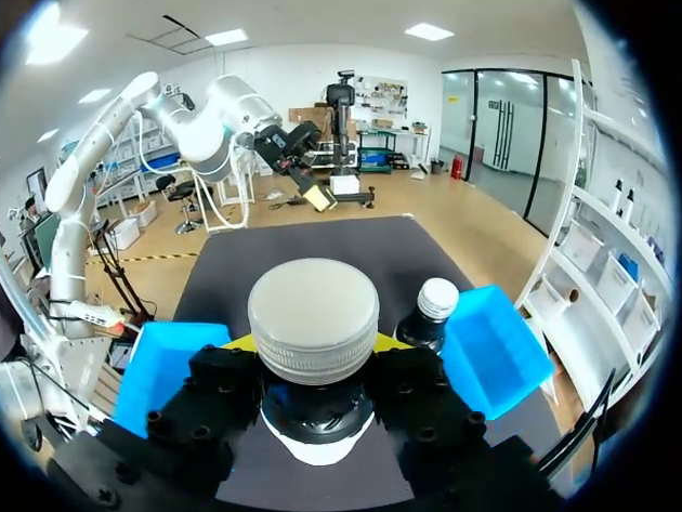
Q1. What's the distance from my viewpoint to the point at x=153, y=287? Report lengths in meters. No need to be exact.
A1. 1.40

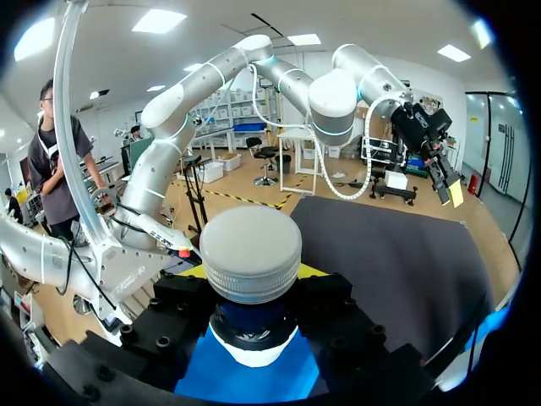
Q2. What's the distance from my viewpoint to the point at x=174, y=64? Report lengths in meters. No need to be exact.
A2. 2.86

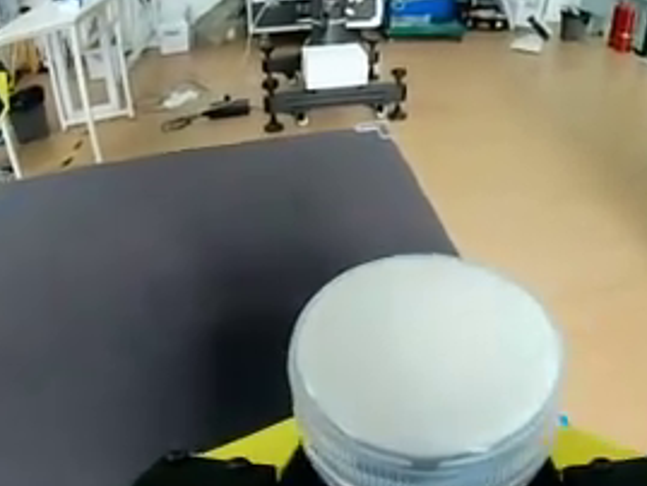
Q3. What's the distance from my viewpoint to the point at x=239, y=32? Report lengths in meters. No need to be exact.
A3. 3.69

